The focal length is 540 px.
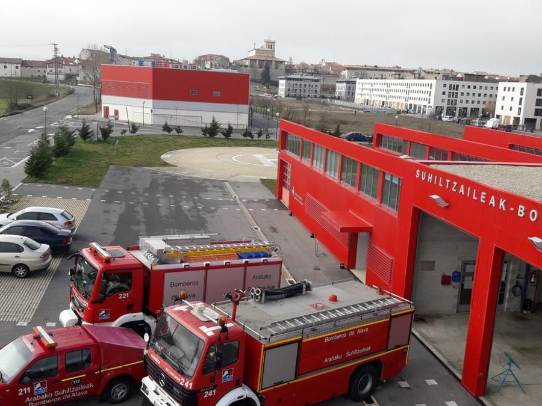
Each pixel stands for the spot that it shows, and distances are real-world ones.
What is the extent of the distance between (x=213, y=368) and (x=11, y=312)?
28.7ft

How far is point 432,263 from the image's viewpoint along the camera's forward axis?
16.7 meters

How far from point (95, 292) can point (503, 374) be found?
10267 mm

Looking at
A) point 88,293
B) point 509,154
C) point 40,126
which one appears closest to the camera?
point 88,293

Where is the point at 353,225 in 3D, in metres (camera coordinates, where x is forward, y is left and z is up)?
(20.11, -3.05, -0.85)

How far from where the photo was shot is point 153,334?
10878 mm

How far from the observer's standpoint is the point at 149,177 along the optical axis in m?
38.4

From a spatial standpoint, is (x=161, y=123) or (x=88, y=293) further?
(x=161, y=123)

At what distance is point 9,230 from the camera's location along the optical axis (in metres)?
20.6

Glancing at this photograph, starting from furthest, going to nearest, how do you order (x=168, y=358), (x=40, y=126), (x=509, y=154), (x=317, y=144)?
1. (x=40, y=126)
2. (x=317, y=144)
3. (x=509, y=154)
4. (x=168, y=358)

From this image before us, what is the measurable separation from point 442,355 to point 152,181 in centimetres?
2662

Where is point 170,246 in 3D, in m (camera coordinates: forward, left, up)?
(14.48, 2.68, -1.18)

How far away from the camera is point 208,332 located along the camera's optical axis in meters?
9.88

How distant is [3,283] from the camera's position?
17.7 meters

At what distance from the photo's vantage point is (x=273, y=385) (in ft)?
34.2

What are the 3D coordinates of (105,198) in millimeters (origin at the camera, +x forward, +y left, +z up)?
(30885, 9434, 277)

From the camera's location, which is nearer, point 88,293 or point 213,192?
point 88,293

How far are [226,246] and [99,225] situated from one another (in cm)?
1187

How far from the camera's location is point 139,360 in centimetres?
1164

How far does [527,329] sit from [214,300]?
9575 millimetres

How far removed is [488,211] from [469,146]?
46.4 feet

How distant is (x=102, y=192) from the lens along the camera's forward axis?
32167 millimetres

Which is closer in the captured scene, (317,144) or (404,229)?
(404,229)
